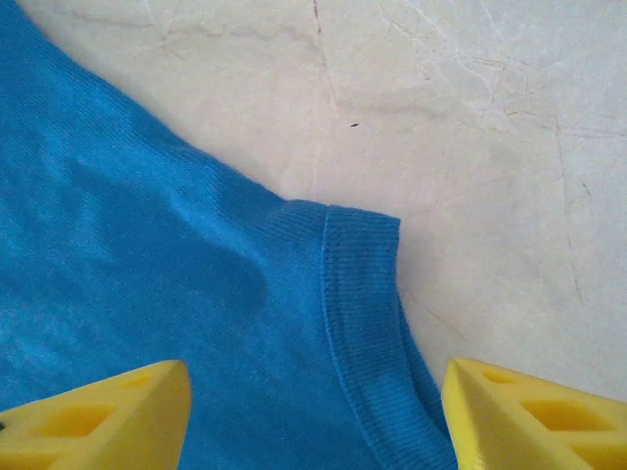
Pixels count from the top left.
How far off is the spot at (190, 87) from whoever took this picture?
The depth is 16.3 centimeters.
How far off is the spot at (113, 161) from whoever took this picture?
The depth is 16.3 centimeters.
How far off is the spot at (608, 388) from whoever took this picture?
The depth is 12.4 centimeters.
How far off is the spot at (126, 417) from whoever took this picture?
The depth is 6.6 centimeters.
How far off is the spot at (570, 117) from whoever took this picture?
The depth is 13.1 centimeters.
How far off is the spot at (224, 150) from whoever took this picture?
The depth is 15.8 centimeters.
